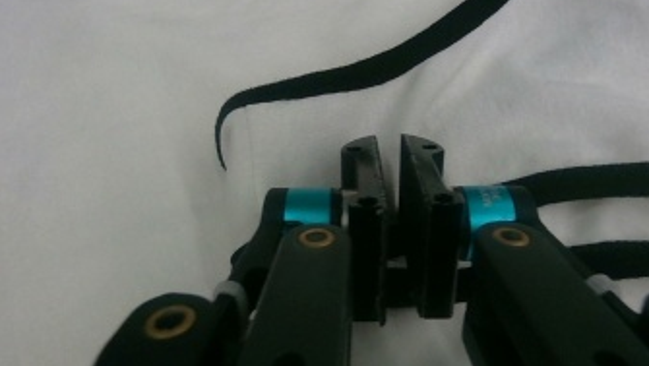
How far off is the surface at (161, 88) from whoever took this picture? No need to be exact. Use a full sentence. The surface at (161, 88) has a depth from the camera of 13 cm.
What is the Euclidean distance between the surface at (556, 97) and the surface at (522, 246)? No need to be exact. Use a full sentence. The direct distance between the surface at (556, 97) and the surface at (522, 246) works out to 7 cm.
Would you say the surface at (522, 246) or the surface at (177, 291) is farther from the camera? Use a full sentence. Given the surface at (522, 246) and the surface at (177, 291), the farther one from the lens is the surface at (177, 291).
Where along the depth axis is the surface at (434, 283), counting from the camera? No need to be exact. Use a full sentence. From where the picture was taken, the surface at (434, 283) is about 8 cm away.
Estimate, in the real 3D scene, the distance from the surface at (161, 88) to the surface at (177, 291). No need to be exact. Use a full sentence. The real-world distance between the surface at (161, 88) and the surface at (177, 291) is approximately 6 cm.
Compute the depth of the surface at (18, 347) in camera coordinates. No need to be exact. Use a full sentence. Seen from the camera, the surface at (18, 347) lies at a depth of 10 cm.
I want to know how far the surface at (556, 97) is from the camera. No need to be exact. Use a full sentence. From the lens, the surface at (556, 97) is about 12 cm away.
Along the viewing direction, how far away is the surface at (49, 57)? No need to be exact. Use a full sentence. The surface at (49, 57) lies at roughly 14 cm from the camera.
